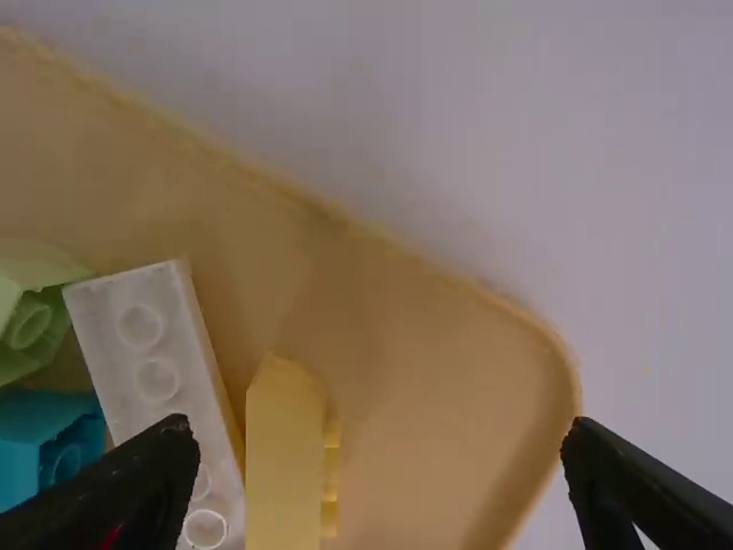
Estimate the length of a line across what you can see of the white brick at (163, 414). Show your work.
True size ~ 3.3 cm
Edges: (110, 431), (226, 396)
Apparent size = sqrt((226 - 110)**2 + (431 - 396)**2) = 121 px
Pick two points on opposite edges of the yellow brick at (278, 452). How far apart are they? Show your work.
True size ~ 2.5 cm
Edges: (246, 452), (339, 452)
Apparent size = 339 - 246 = 93 px
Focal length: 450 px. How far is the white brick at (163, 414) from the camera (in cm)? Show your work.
Depth = focal length * true size / apparent size = 450 * 3.3 / 121 = 12.3 cm
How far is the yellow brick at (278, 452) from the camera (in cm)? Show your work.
Depth = focal length * true size / apparent size = 450 * 2.5 / 93 = 12.1 cm
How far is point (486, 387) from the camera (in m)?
0.147
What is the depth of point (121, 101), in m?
0.129
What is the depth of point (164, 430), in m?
0.082
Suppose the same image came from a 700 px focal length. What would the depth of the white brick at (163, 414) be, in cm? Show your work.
Depth = focal length * true size / apparent size = 700 * 3.3 / 121 = 19.1 cm
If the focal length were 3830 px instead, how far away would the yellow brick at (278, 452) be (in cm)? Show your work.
Depth = focal length * true size / apparent size = 3830 * 2.5 / 93 = 103.0 cm
